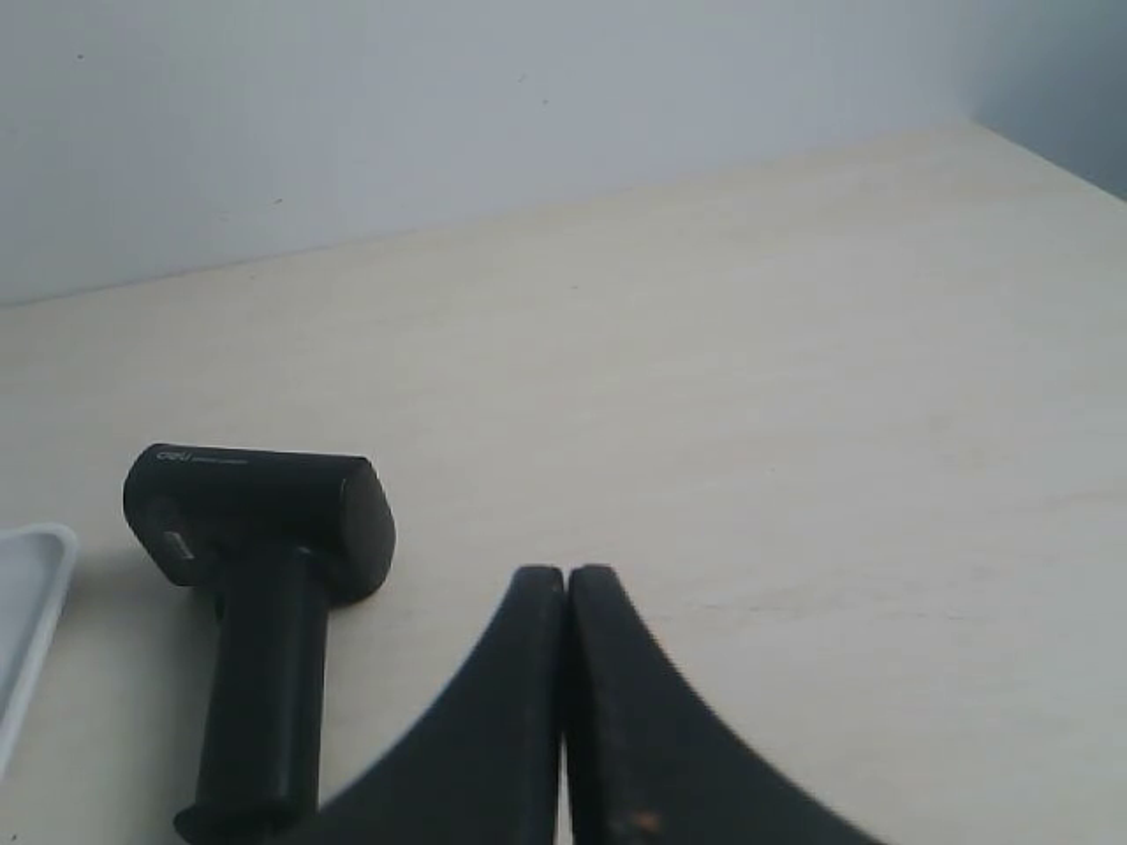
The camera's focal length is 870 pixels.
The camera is 10.6 inches above the work surface.
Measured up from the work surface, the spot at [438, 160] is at 2.0 inches.
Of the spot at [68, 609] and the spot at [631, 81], the spot at [631, 81] is higher.
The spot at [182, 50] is 6.1 inches above the work surface.
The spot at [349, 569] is 1.0 inches above the work surface.
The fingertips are 6.9 inches off the work surface.
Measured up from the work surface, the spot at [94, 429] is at 0.0 inches.
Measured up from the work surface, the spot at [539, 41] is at 4.8 inches.
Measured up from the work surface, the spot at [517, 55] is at 4.5 inches.
